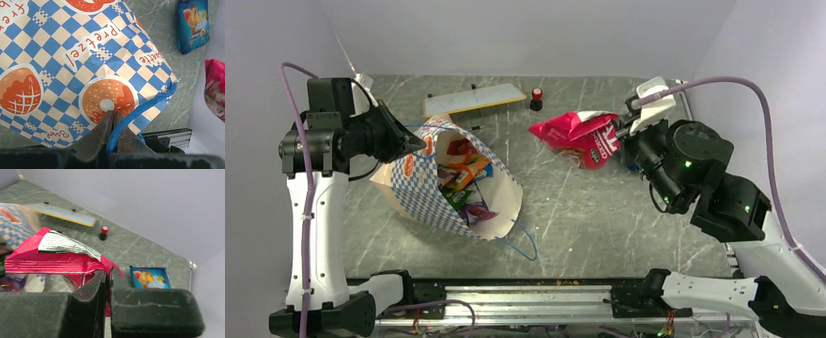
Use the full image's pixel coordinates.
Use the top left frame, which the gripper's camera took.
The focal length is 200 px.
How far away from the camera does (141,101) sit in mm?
152

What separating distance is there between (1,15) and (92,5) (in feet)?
0.23

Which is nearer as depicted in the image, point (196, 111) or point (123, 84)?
point (123, 84)

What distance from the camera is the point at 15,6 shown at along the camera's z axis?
0.16 meters

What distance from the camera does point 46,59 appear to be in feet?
0.52

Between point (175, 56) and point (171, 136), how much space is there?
347 mm

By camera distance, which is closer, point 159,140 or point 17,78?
point 17,78

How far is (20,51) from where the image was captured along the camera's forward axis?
0.16 metres

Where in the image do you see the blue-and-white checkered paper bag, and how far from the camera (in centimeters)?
(53, 44), 15.8 centimeters

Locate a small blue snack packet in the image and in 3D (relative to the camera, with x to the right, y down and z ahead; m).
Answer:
[193, 22], at (0.282, -0.213, 0.672)

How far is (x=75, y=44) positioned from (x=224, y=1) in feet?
3.15

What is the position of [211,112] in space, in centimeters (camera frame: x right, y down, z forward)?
(45.0, 12.9, 87.2)

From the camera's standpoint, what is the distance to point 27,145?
0.45 meters

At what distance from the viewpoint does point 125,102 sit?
0.15 meters

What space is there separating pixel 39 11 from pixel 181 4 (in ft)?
1.93

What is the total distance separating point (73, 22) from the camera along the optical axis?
0.515 feet

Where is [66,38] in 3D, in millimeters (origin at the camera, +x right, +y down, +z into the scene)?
(-36, -36, 156)

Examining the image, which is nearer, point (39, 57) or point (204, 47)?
point (39, 57)

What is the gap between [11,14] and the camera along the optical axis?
16.0 centimetres
